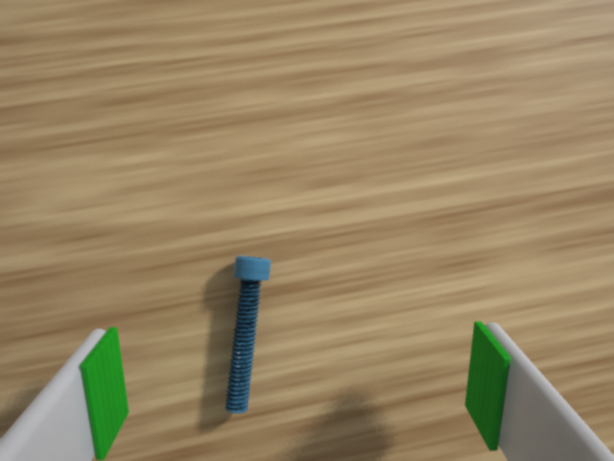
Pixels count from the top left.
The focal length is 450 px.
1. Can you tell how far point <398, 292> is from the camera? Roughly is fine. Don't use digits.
One hundred twenty-five millimetres.
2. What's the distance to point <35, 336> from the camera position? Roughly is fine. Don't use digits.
One hundred seventeen millimetres.
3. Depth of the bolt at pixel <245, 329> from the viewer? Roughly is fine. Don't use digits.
One hundred fourteen millimetres.
